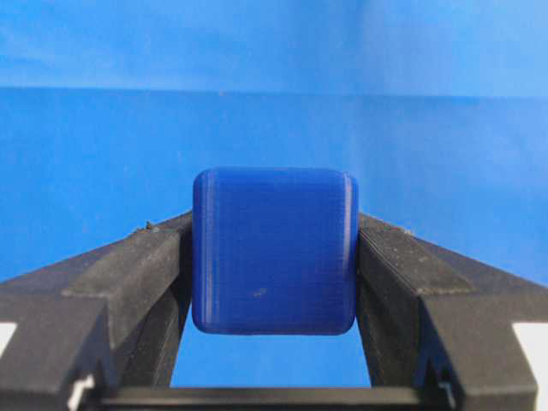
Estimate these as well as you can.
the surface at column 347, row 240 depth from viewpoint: 12.7 centimetres
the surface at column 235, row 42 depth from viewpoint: 35.1 centimetres
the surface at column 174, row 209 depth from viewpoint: 34.7 centimetres
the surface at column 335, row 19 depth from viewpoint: 35.6 centimetres
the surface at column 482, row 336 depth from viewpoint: 8.5 centimetres
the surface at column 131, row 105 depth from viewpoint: 34.7 centimetres
